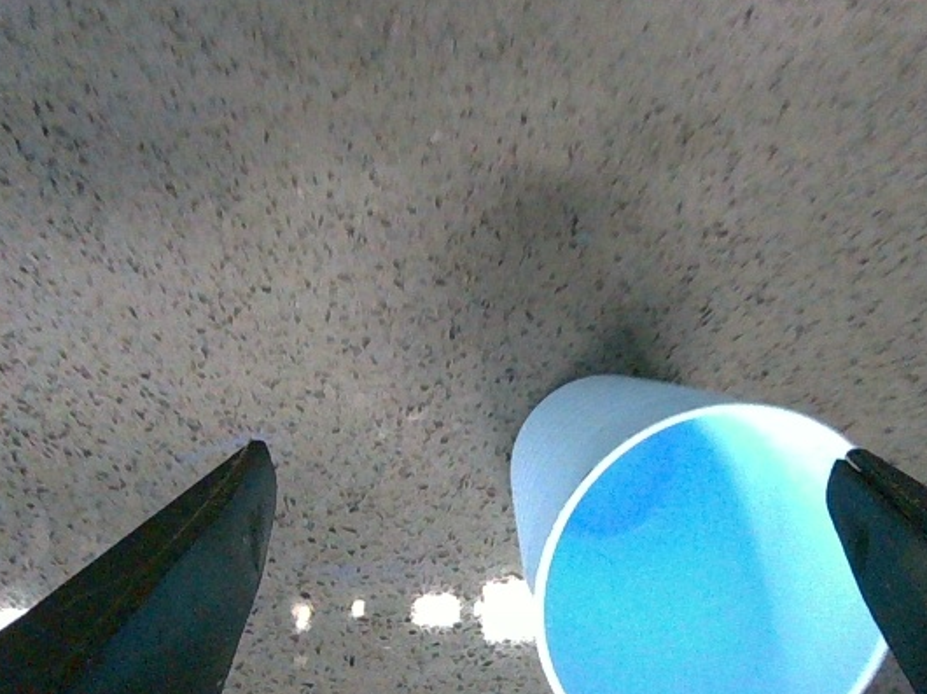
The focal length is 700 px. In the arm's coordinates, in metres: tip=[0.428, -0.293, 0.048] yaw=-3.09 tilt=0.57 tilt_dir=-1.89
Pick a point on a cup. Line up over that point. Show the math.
Cup: pixel (700, 607)
Going straight down, the gripper lands at: (425, 396)
Offset right in the picture ≈ 0.063 m
Offset up in the picture ≈ -0.048 m
Picture right, in the arm's axes = (cos(yaw), sin(yaw)) = (cos(-3.09), sin(-3.09)) = (-0.999, -0.052)
Picture up, in the arm's axes = (-sin(yaw), cos(yaw)) = (0.052, -0.999)
Move = offset right × picture right + offset up × picture up = 0.063 × (-0.999, -0.052) + (-0.048) × (0.052, -0.999) = (-0.065, 0.045) m
Goal = tip + move = (0.428, -0.293) + (-0.065, 0.045) = (0.363, -0.248) m
Length of the move = √((-0.065)² + 0.045²) = 0.079 m
Lined up before moving (within 0.02 m)? 0.079 ≥ 0.02, so no
